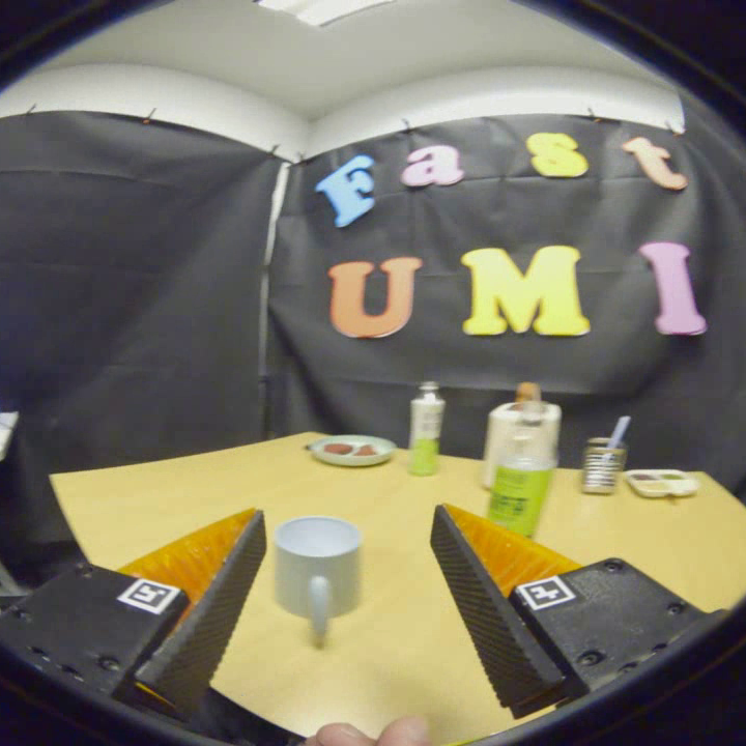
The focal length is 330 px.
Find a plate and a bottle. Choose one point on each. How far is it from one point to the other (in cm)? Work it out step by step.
Plate: at (356, 441), depth ≈ 85.3 cm
Bottle: at (522, 480), depth ≈ 31.8 cm
Offset across the image ≈ 18.2 cm
Depth offset = 85.3 − 31.8 = 53.5 cm
Straight-line distance = √(offset across the image² + depth offset²) = √(18.2² + 53.5²) = 56.5 cm
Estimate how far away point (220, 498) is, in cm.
45.1
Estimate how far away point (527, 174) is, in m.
0.714
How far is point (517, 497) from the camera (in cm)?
31.9
